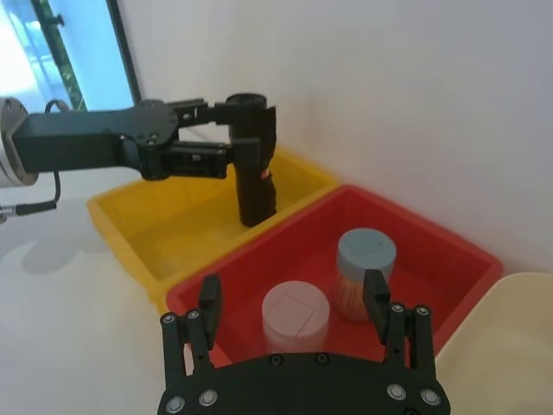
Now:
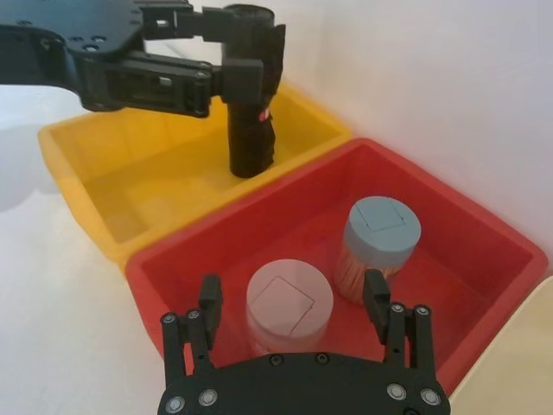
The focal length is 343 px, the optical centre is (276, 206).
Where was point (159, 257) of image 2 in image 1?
[191, 289]
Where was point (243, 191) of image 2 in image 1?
[251, 235]
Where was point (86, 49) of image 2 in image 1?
[148, 143]
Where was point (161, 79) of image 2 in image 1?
[193, 156]
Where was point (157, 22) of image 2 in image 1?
[183, 115]
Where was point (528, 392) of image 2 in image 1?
[508, 383]
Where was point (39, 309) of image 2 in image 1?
[92, 346]
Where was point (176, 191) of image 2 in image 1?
[197, 242]
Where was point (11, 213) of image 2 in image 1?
[62, 271]
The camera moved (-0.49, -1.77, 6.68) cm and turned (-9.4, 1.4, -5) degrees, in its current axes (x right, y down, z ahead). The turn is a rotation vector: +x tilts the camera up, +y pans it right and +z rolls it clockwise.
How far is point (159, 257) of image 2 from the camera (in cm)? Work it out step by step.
Match in image 1: (191, 289)
Lens distortion: small
Corrected for the turn = (191, 289) rotated by (9.4, -1.4, 5) degrees = (180, 224)
Disparity in y = 224 - 257 = -33 px
Pixels from centre = 224 - 206 = 18 px
Depth = (focal length * move down - pixels from centre * move ahead) / disparity = (343 * (-1.77) - 18 * 6.68) / (-33) = (-607.11 - 120.24) / (-33) = -727.35 / (-33) = 22.0 cm
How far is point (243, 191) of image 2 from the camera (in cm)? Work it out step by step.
Match in image 1: (251, 235)
Lens distortion: small
Corrected for the turn = (251, 235) rotated by (9.4, -1.4, 5) degrees = (243, 176)
Disparity in y = 176 - 191 = -15 px
Pixels from centre = 176 - 206 = -30 px
Depth = (focal length * move down - pixels from centre * move ahead) / disparity = (343 * (-1.77) - (-30) * 6.68) / (-15) = (-607.11 - (-200.4)) / (-15) = -406.71 / (-15) = 27.1 cm
